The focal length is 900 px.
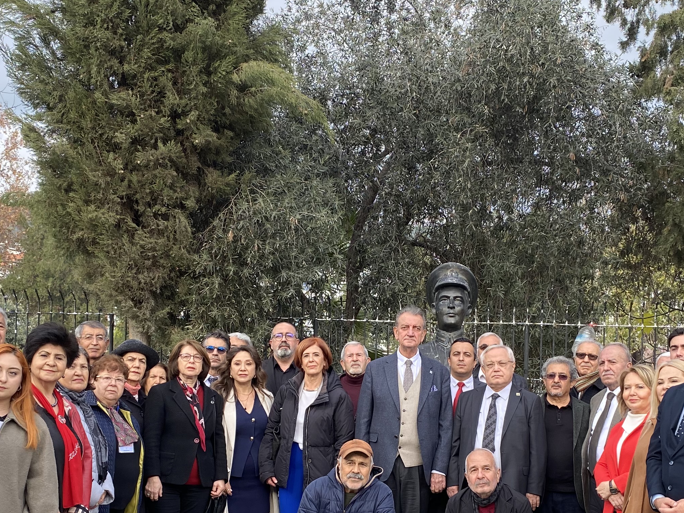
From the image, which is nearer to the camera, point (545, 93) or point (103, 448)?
point (103, 448)

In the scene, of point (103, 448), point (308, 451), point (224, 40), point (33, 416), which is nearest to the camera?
point (33, 416)

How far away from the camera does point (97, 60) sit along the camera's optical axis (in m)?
12.9

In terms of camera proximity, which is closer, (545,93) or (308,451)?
(308,451)

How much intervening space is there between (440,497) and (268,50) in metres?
8.85

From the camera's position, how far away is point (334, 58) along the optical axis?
15307mm

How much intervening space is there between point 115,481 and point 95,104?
820 cm

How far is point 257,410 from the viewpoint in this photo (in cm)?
681

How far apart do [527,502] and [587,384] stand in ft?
4.54

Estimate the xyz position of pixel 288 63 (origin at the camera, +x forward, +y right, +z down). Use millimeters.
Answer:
(14348, -803, -2935)

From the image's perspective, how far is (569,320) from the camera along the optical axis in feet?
44.6

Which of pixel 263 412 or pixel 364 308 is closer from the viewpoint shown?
pixel 263 412

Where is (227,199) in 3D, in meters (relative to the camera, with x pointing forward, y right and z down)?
(13.78, -1.69, -0.82)

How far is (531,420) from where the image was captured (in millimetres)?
6228

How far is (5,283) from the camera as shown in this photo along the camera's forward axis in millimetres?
19243

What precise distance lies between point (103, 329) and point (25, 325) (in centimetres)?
573

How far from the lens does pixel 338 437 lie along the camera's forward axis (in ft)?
21.2

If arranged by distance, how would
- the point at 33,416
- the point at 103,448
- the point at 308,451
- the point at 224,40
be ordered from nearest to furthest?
the point at 33,416, the point at 103,448, the point at 308,451, the point at 224,40

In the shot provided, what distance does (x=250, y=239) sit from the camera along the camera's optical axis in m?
13.0

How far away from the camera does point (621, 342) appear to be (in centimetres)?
732

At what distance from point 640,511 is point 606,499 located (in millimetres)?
517

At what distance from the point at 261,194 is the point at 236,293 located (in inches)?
58.1

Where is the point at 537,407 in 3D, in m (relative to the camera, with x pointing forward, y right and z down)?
(6.23, 1.38, 1.06)
